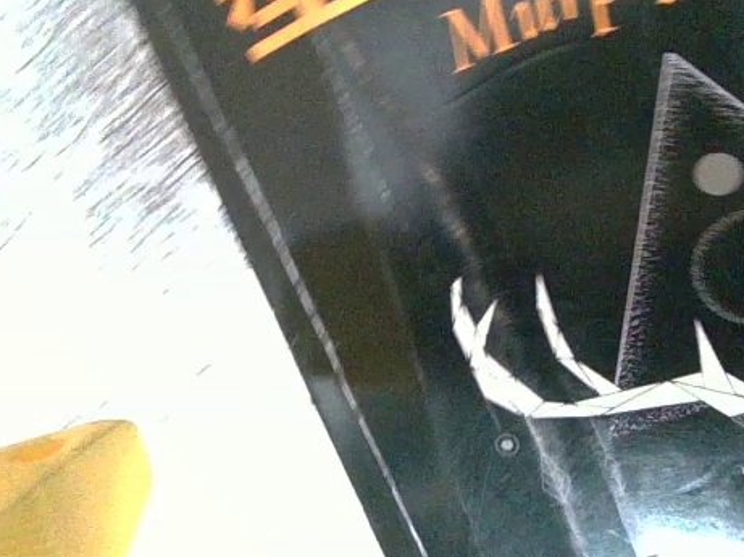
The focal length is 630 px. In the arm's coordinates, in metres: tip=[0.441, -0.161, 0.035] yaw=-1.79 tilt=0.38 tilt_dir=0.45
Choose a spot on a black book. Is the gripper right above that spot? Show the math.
Black book: pixel (578, 221)
Where the gripper would land: (482, 395)
Error right in the picture: about 0.017 m
Error up in the picture: about 0.031 m
Picture right, in the arm's axes = (cos(yaw), sin(yaw)) = (cos(-1.79), sin(-1.79)) = (-0.217, -0.976)
Picture up, in the arm's axes = (-sin(yaw), cos(yaw)) = (0.976, -0.217)
Move = error right * picture right + error up * picture up = 0.017 * (-0.217, -0.976) + 0.031 * (0.976, -0.217) = (0.027, -0.023) m
Target = tip + move = (0.441, -0.161) + (0.027, -0.023) = (0.468, -0.184) m
Length of the move = sqrt(0.027^2 + (-0.023)^2) = 0.035 m
Lined up (within 0.02 m)? 0.035 >= 0.02, so no
